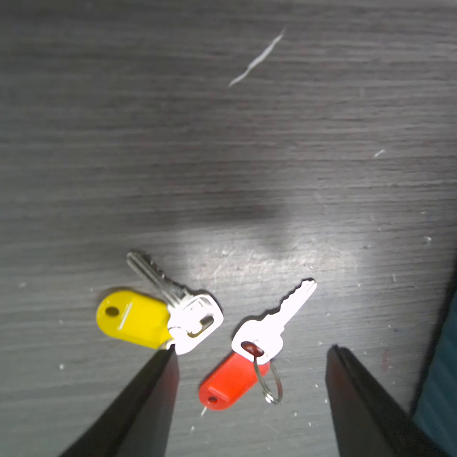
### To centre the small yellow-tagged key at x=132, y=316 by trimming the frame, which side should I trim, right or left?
right

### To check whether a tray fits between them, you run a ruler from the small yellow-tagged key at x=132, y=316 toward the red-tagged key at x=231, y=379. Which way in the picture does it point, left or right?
right

